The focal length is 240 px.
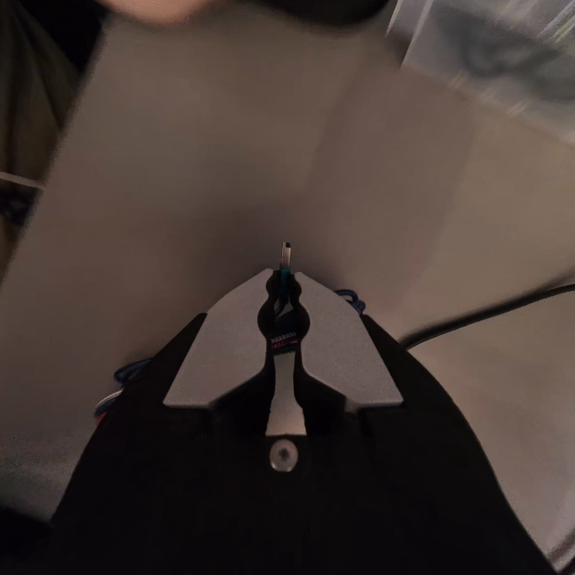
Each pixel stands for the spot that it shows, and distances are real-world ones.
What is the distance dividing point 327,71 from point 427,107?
0.258 feet

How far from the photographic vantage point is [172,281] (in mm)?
180

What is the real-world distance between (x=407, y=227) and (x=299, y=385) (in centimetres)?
15.4

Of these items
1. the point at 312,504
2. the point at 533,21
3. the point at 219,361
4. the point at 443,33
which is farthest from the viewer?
the point at 443,33

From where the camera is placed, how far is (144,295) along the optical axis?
0.18 m

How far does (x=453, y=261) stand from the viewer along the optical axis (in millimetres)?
177

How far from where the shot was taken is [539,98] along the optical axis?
159mm

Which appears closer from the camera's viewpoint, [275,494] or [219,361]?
[275,494]

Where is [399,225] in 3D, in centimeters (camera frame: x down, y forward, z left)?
(-4.5, 17.8, -8.3)

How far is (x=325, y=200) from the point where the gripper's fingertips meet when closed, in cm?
7.3

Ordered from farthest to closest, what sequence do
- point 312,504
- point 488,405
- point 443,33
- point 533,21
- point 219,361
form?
1. point 488,405
2. point 443,33
3. point 533,21
4. point 219,361
5. point 312,504

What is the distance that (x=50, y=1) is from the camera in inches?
11.44

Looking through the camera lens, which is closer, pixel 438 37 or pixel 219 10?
pixel 438 37

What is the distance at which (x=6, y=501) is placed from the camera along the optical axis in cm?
17.6

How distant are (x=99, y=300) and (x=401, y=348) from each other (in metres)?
0.20

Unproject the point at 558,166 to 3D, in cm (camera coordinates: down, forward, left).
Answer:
(-8.8, 17.6, -19.7)

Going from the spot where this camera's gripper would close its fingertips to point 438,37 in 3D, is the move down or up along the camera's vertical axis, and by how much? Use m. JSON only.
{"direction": "up", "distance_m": 0.148}

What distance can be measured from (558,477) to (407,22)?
32.1 cm

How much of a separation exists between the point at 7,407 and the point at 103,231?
148 millimetres

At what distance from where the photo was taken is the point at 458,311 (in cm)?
17.6

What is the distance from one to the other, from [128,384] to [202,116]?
0.19 metres

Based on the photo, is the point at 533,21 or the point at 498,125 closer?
the point at 533,21

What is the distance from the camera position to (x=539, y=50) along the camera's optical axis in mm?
135

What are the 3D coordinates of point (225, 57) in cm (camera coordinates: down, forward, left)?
(-17.2, 18.0, 4.6)

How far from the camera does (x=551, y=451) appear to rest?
0.17 meters

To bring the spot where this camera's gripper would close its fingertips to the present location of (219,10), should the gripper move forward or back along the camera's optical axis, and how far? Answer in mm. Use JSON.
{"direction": "forward", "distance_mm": 35}

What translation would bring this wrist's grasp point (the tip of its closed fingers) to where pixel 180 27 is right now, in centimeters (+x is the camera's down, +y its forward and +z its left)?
(-18.8, 3.5, 7.9)
